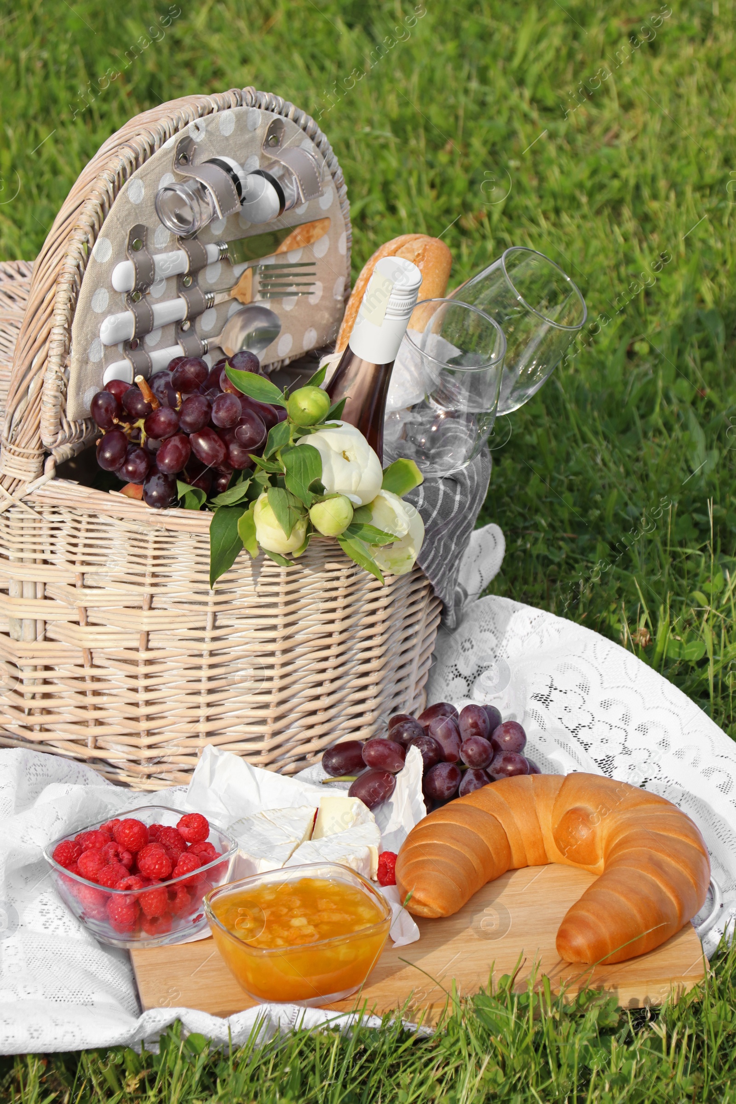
[request] How much is the width of the white paper wrapper seen at x=278, y=792?
[reply] The true width of the white paper wrapper seen at x=278, y=792 is 0.17 meters.
[request] depth of the croissant seen at x=571, y=836
[reply] The distance from the camera to the croissant seen at x=571, y=836 is 1.19 meters.
[request] What length does the croissant seen at x=571, y=836 have?
[reply] The overall length of the croissant seen at x=571, y=836 works out to 0.22 meters.
[request] From end to end, how long is the bunch of red grape seen at x=439, y=750?
[reply] The length of the bunch of red grape seen at x=439, y=750 is about 0.16 meters.
[request] how long is the thing, the knife with white handle seen at x=225, y=250
[reply] The longest visible dimension of the knife with white handle seen at x=225, y=250 is 0.19 meters.
